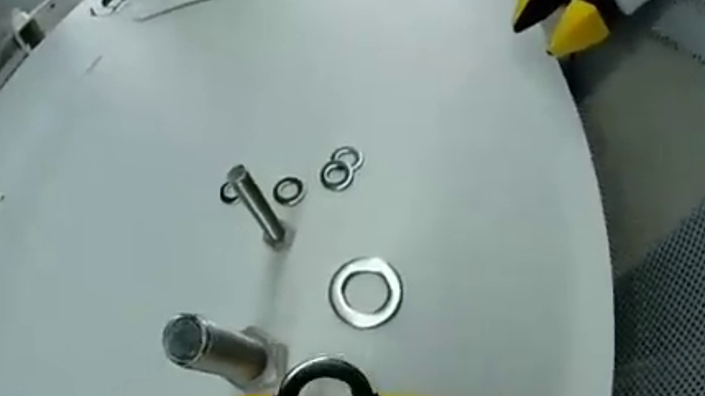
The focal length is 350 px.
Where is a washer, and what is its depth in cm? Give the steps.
Position in the image: (359, 319)
Edge pixels: (340, 267), (392, 318)
Span in the image = sqrt((392 - 340)**2 + (318 - 267)**2) = 73 px
Actual span ~ 3.7 cm
Distance = focal length * actual span / span in the image = 350 * 3.7 / 73 = 17.7 cm
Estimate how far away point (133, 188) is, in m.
0.238
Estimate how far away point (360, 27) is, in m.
0.271
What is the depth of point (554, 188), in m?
0.170
